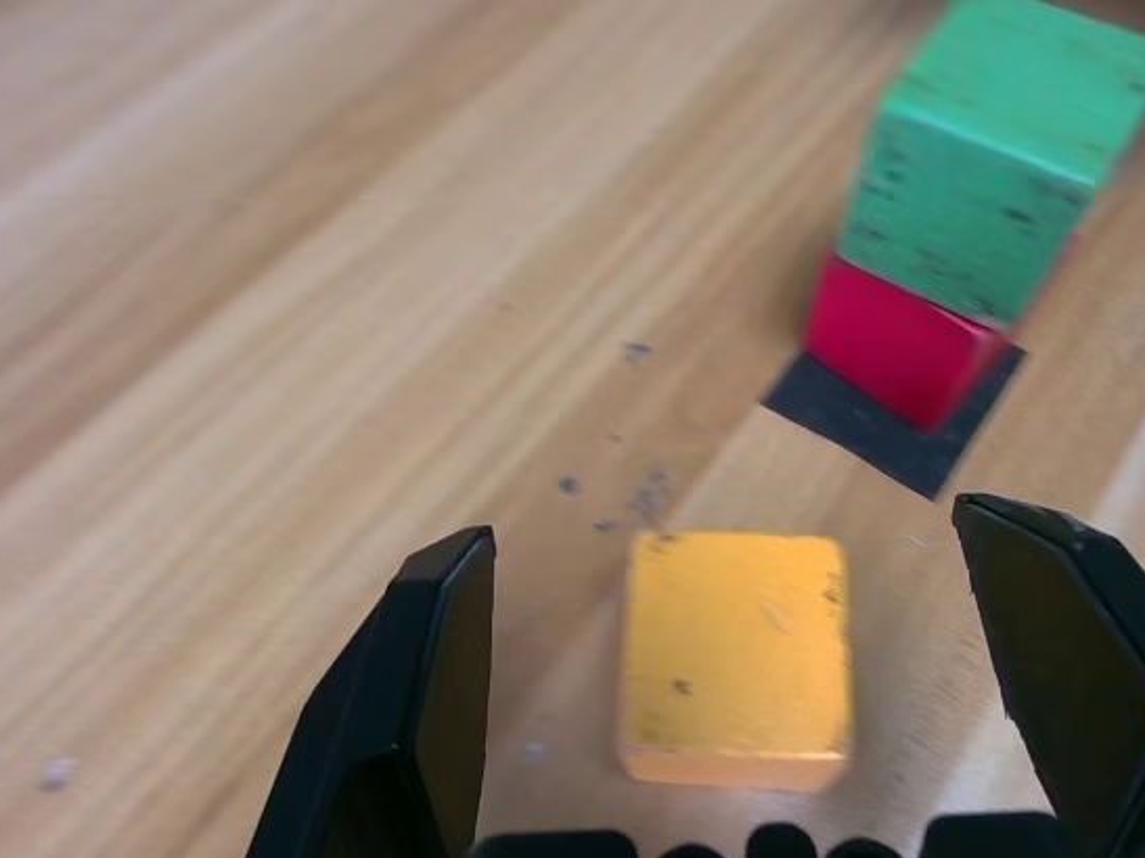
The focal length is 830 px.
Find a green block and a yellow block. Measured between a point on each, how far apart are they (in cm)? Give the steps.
Green block: pixel (1009, 116), depth ≈ 13.8 cm
Yellow block: pixel (735, 664), depth ≈ 13.9 cm
Difference in the image plane ≈ 10.3 cm
Depth difference = 13.9 - 13.8 = 0.1 cm
Distance = √(difference in the image plane² + depth difference²) = √(10.3² + 0.1²) = 10.3 cm
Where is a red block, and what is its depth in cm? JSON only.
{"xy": [911, 354], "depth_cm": 18.3}
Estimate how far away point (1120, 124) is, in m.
0.136
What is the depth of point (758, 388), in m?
0.209
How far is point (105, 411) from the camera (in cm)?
21.1
